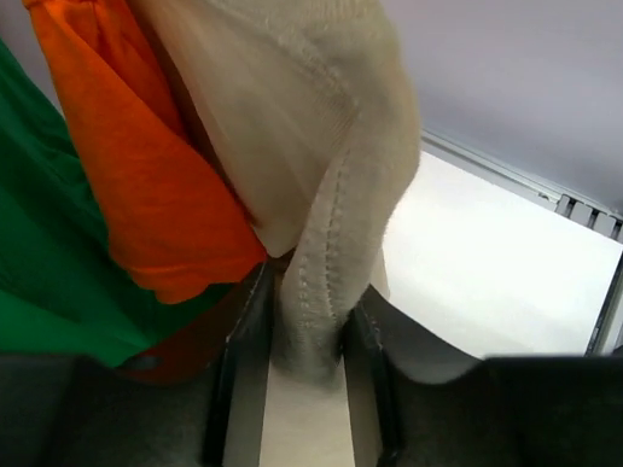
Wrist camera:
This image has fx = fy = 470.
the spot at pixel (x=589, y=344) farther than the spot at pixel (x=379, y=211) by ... 39 cm
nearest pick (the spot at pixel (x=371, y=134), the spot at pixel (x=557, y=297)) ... the spot at pixel (x=371, y=134)
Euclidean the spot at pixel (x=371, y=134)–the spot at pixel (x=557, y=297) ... 50 cm
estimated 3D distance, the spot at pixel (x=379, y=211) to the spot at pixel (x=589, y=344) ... 49 cm
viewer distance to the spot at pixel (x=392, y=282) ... 53 cm
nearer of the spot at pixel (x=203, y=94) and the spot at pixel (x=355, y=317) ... the spot at pixel (x=355, y=317)
